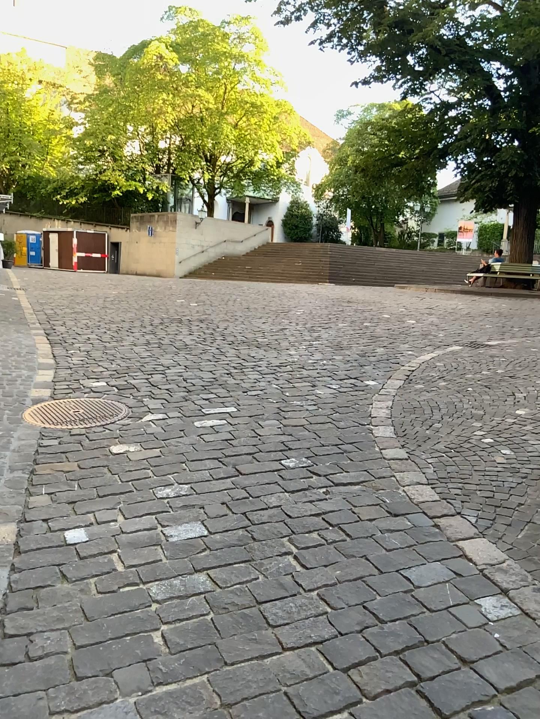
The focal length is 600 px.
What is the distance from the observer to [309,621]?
2.14 meters

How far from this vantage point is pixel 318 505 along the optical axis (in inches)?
121

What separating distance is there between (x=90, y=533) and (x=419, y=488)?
1767mm

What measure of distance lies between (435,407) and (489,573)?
2.39 m

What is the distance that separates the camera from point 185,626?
206 cm

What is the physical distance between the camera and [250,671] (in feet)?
6.14

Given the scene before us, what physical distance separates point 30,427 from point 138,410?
782 mm

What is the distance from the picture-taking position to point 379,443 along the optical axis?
4047mm

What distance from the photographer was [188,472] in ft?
11.1

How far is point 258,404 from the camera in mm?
4789

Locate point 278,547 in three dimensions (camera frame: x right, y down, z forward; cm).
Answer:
(4, 86, 263)

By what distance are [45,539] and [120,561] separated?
15.0 inches

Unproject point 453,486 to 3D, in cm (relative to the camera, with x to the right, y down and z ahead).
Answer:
(103, 75, 336)

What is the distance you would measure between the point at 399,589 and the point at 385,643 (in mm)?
346

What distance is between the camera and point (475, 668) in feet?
6.47

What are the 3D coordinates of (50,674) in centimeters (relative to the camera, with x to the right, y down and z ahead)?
(-66, 97, 181)

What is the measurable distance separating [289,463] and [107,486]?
1090 millimetres

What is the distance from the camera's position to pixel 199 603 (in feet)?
7.20
